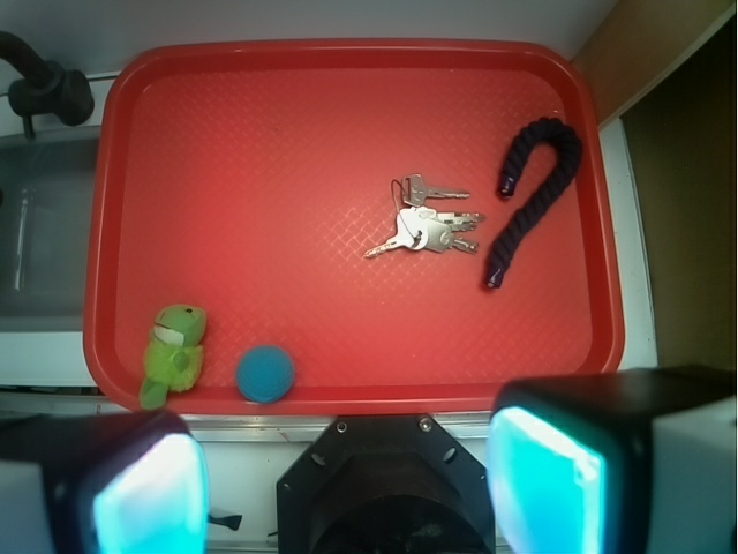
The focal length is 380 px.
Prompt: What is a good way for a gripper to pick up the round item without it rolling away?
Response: Close gently around its middle from above.

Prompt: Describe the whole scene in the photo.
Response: A red tray holds a bunch of keys, a dark twisted rope, a blue ball and a small green plush toy. The gripper's dark fingers, with glowing bluish-white patches, show at the bottom. Part of a sink and a dark tap can be seen on the left.

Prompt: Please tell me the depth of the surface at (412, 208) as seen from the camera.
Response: about 31.3 centimeters

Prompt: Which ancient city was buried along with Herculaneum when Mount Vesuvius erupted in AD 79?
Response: Pompeii was buried in that eruption.

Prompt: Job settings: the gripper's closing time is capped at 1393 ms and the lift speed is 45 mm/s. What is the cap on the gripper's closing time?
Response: The gripper's closing time is capped at 1393 ms.

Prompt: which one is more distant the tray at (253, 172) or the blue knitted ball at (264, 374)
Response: the tray

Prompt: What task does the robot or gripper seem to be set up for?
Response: It seems to be set up to pick up small objects from a tray.

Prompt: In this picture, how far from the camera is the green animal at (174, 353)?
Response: about 26.4 centimeters

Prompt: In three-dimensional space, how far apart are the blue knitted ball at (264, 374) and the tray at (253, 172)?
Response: about 16.8 centimeters

